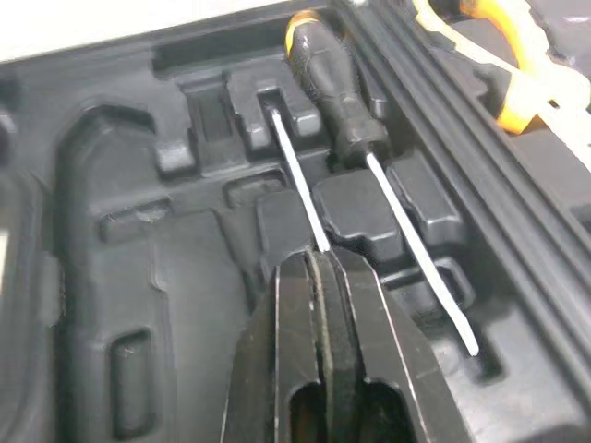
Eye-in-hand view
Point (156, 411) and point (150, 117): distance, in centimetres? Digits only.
11.1

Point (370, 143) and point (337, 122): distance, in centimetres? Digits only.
1.7

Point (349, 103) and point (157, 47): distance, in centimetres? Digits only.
9.6

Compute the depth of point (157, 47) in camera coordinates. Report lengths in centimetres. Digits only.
16.8

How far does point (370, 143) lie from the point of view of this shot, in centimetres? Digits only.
13.1

